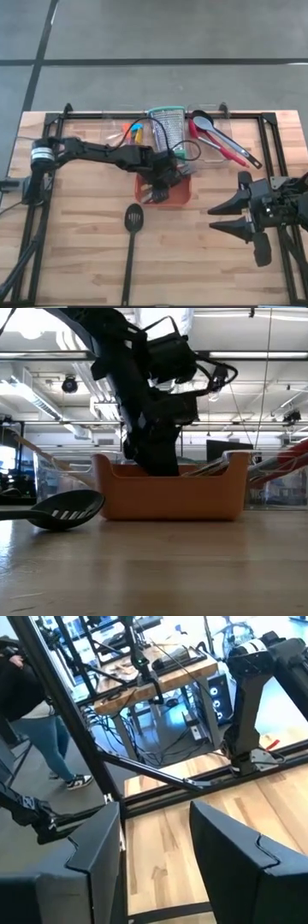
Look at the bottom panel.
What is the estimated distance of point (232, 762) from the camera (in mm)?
775

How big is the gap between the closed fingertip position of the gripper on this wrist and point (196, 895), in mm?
521

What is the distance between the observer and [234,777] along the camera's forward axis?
2.567 ft

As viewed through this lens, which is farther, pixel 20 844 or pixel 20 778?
pixel 20 778

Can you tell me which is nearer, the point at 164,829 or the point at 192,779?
the point at 164,829

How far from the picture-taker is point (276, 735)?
0.89m

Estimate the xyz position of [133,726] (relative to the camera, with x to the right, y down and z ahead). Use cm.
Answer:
(-22.9, -46.0, 295.1)

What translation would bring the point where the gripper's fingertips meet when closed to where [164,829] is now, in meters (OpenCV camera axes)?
(0.024, 0.137, 0.622)

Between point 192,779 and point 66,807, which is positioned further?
point 66,807

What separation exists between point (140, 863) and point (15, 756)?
11.646 ft

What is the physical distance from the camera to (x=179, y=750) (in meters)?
2.15

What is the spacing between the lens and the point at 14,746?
3.72 meters

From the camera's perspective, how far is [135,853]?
0.70 meters

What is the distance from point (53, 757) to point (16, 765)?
1.35 m

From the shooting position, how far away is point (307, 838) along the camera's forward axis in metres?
0.59

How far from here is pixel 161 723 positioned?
9.003 ft

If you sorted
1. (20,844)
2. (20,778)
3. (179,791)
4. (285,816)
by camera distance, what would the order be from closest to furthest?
(285,816) < (179,791) < (20,844) < (20,778)

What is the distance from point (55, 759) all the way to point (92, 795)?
18.42 inches

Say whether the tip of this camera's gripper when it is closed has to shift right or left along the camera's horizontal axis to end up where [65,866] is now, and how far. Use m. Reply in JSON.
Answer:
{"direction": "left", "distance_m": 0.021}

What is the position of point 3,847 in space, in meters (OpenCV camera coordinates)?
(-1.272, 0.656, 2.259)

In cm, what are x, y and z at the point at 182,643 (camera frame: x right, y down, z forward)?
(20.2, -90.7, 200.4)

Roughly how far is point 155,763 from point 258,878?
6.580 feet

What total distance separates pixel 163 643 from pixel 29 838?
189.4cm

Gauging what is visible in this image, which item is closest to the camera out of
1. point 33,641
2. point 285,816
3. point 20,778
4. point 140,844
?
point 33,641

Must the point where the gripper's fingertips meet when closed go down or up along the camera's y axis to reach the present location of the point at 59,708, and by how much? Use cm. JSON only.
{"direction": "up", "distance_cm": 15.3}

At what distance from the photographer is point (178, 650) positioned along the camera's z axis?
1.80m

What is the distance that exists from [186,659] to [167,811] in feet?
4.18
